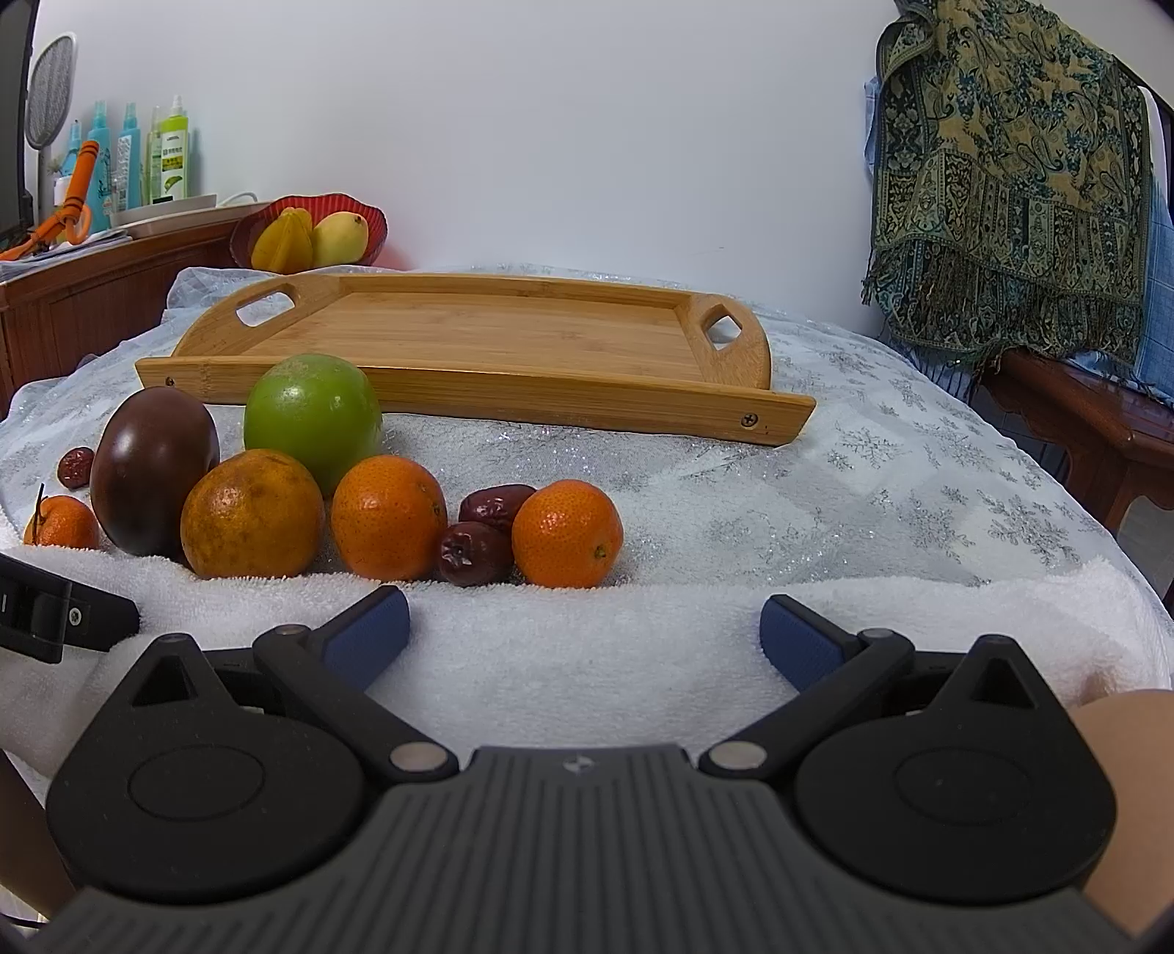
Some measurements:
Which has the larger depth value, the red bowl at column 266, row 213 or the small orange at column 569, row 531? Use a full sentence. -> Of the two, the red bowl at column 266, row 213 and the small orange at column 569, row 531, the farther is the red bowl.
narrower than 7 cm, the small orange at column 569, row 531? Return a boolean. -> true
